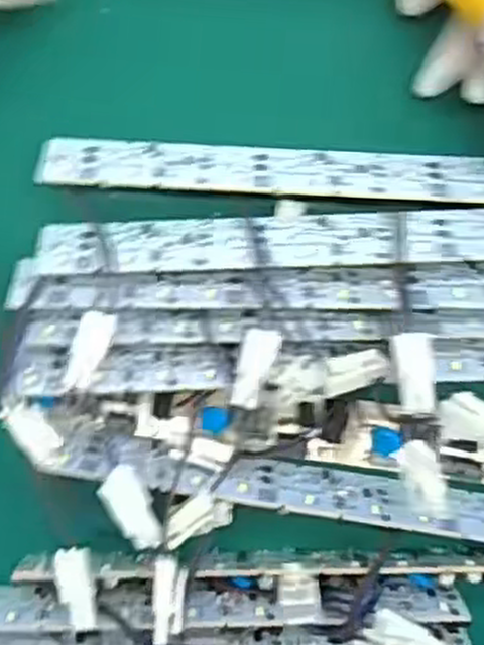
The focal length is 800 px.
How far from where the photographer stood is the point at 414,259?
284 mm

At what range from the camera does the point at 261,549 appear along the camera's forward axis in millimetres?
317

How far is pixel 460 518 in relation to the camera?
30.2cm

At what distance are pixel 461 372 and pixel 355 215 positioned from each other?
0.067 metres

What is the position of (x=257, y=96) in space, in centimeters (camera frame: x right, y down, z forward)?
(0.7, -10.4, 36.0)

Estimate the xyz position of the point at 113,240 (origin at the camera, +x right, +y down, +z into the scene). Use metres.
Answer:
(-0.047, -0.031, 0.292)

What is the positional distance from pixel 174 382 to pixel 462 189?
12.6 cm

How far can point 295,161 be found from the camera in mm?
300

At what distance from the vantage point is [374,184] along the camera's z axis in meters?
0.295

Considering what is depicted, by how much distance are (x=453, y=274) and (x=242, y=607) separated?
0.141 metres

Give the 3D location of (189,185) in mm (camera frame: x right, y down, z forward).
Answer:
(-19, -50, 290)

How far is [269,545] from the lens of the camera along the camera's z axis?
0.318 meters

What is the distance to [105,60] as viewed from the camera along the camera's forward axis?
0.345 m

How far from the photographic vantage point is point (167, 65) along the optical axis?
354 millimetres

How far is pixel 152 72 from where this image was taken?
1.159 ft

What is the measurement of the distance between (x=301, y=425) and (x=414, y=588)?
2.74 inches

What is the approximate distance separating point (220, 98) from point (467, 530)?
0.677 feet

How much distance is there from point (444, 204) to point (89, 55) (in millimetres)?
166
